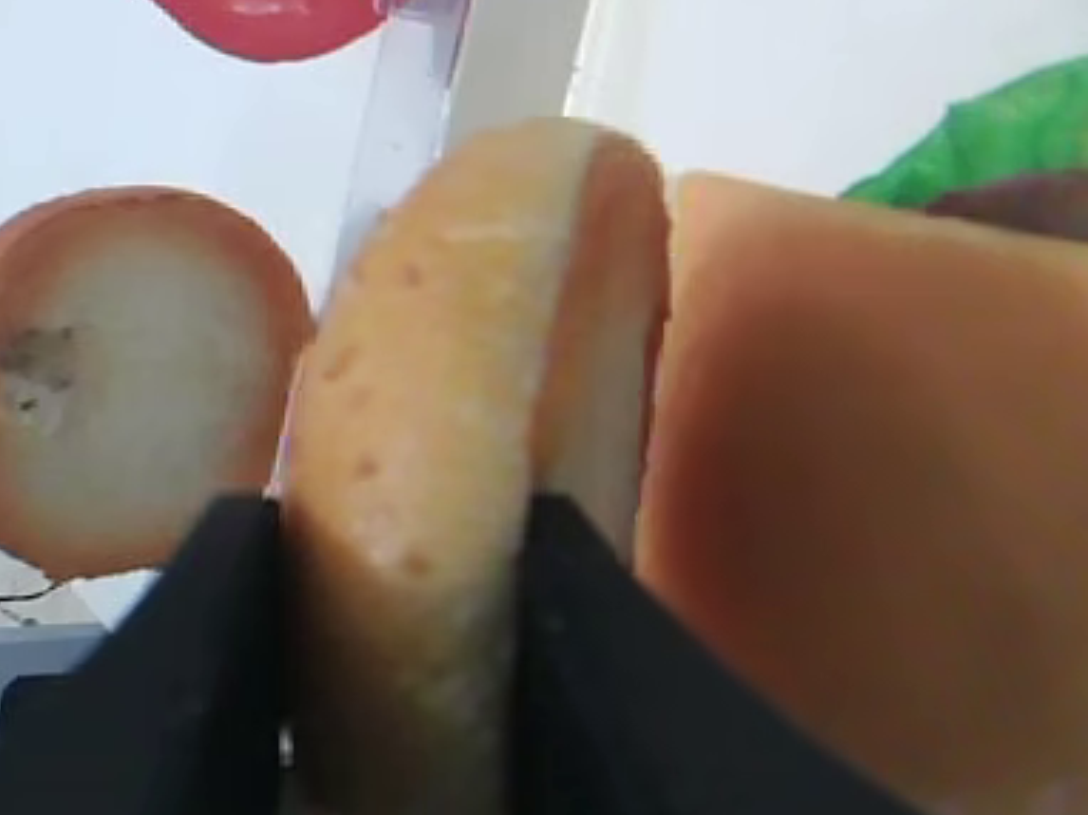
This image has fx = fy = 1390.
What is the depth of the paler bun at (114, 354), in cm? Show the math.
Physical span ≈ 9.1 cm
Endpoints: (42, 572), (170, 188)
Span in pixels = sqrt((170 - 42)^2 + (572 - 188)^2) = 405 px
Depth = focal length * physical span / span in pixels = 1390 * 9.1 / 405 = 31.2 cm
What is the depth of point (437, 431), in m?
0.11
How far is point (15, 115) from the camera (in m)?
0.55
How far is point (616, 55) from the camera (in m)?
0.28
